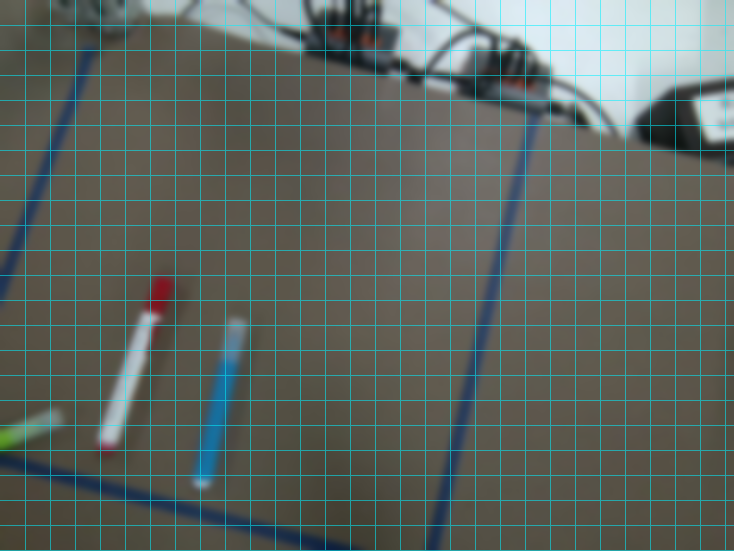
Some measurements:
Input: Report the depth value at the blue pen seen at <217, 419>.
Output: I'd estimate 41.9cm.
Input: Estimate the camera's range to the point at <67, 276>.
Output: The point at <67, 276> sits about 44.2cm away.
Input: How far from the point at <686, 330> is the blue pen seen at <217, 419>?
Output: I'd say 40.5cm.
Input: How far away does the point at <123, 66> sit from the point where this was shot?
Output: Roughly 47.4cm.
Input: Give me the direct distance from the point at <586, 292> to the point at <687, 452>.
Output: Around 15.6cm.
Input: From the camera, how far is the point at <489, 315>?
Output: 45.4cm from the camera.
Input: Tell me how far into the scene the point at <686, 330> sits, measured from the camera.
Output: Depth: 46.0cm.
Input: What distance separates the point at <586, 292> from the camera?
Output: Its depth is about 46.1cm.
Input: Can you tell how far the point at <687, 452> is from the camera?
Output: Maybe 44.3cm.
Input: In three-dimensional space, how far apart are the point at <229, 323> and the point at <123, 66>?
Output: Just about 25.4cm.
